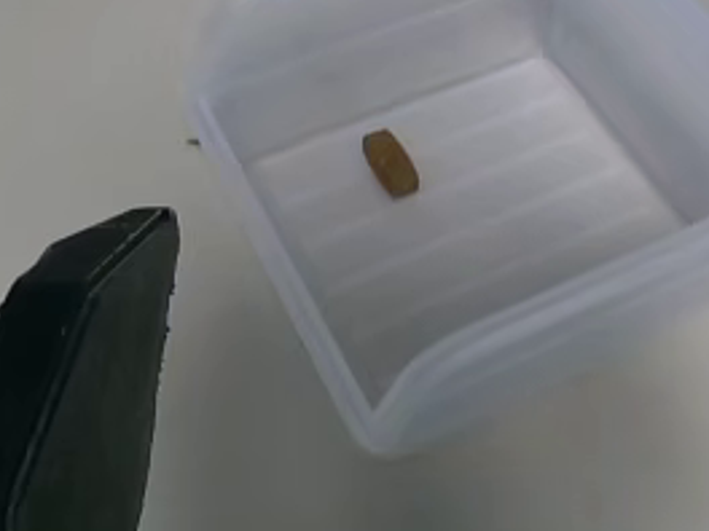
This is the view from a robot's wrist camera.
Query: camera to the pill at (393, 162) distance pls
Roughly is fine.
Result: 216 mm.
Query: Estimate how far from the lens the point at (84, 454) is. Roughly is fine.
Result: 93 mm.
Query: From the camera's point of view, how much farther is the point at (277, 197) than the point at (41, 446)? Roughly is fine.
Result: 133 mm.
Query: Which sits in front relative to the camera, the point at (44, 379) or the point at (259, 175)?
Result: The point at (44, 379).
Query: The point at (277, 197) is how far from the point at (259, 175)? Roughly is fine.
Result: 7 mm.
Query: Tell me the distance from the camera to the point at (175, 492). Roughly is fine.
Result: 187 mm.
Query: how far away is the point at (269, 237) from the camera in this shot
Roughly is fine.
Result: 198 mm.
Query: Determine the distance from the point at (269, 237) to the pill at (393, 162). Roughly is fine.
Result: 34 mm.
